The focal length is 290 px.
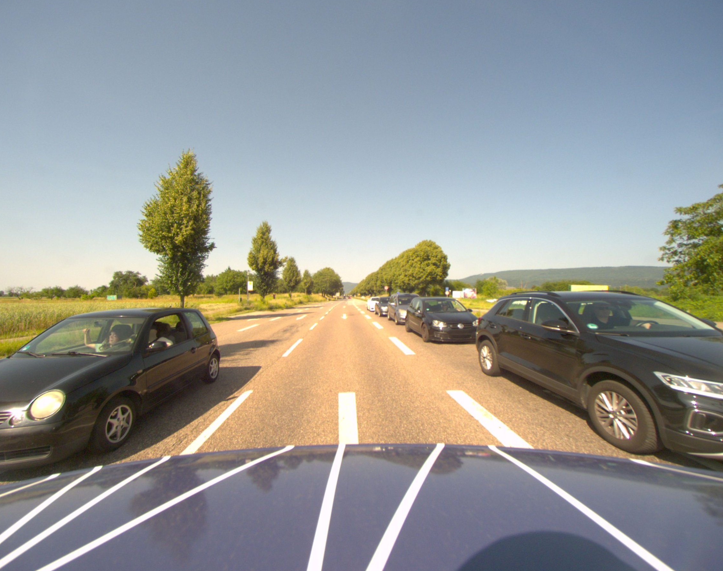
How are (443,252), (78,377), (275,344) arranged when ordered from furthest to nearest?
(443,252) → (275,344) → (78,377)

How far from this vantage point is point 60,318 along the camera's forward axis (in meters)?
15.5

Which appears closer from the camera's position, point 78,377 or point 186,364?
point 78,377

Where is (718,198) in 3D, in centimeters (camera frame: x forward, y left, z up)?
(2320, -2575, 625)

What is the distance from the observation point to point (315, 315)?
2433cm

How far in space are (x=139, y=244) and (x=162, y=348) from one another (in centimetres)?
1756

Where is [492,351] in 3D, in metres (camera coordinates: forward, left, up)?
(5.29, -2.31, -1.17)

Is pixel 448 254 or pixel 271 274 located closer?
pixel 271 274

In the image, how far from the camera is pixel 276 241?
38.5 metres

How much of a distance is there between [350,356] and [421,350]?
224 centimetres

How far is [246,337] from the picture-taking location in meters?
11.8

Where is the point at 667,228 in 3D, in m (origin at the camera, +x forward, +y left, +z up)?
(27.38, -26.47, 4.91)

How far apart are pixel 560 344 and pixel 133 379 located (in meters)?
4.98

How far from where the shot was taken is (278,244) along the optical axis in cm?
3871

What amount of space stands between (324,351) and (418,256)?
72467 mm

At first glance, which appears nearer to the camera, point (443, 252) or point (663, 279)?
point (663, 279)

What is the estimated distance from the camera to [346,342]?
10.2 meters

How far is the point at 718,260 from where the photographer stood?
22.0 m

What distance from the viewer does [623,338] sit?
4.39 metres

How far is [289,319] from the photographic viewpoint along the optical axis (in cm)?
2113

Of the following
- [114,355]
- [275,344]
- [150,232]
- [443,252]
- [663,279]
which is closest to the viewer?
[114,355]

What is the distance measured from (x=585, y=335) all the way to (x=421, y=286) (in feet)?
242

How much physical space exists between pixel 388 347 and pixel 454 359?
2.18 m
